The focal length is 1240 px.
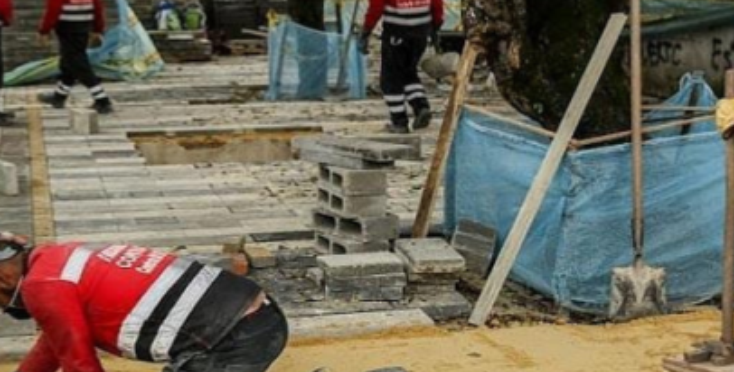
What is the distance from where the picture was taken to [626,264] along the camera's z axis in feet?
21.7

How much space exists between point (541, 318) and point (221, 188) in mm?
3972

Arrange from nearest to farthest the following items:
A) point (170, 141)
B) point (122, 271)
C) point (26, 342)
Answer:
point (122, 271) → point (26, 342) → point (170, 141)

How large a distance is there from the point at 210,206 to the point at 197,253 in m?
1.63

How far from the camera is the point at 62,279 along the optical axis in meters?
4.31

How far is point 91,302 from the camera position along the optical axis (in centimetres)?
435

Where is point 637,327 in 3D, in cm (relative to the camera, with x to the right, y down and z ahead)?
(139, 73, 631)

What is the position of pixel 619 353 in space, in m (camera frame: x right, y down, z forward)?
(1.21, 0.80, 5.88)

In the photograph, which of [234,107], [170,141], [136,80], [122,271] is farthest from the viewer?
[136,80]

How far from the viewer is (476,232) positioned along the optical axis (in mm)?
7378

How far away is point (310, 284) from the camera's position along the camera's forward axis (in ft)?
22.8

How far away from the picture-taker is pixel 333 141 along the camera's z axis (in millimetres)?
7581

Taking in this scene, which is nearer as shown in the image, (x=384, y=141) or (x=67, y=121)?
(x=384, y=141)

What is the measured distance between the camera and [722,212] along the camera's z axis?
22.1ft

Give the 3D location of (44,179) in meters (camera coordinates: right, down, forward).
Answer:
(-2.55, -0.05, 9.87)

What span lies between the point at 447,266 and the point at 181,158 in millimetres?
5803

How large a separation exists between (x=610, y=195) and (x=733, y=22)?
7.81m

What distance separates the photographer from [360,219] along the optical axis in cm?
715

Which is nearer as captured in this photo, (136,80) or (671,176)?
(671,176)

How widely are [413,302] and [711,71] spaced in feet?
28.3

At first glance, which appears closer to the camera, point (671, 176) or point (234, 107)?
point (671, 176)

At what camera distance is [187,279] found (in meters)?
4.46

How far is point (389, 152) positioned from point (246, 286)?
9.77ft
